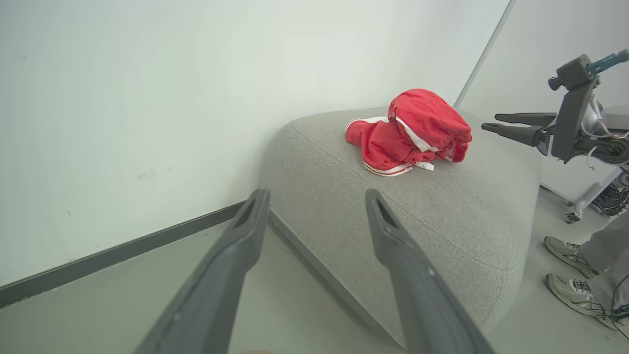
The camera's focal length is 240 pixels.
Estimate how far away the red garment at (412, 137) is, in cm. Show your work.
Physical size ≈ 17.8 cm
Edges: (364, 164), (457, 113)
Size in the image = √((457 - 364)² + (164 - 113)²) = 106 px
Distance from the camera = focal length × physical size / size in the image = 240 × 17.8 / 106 = 40.3 cm
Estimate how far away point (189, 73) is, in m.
0.399
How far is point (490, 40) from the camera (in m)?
1.215
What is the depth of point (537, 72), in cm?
109.6
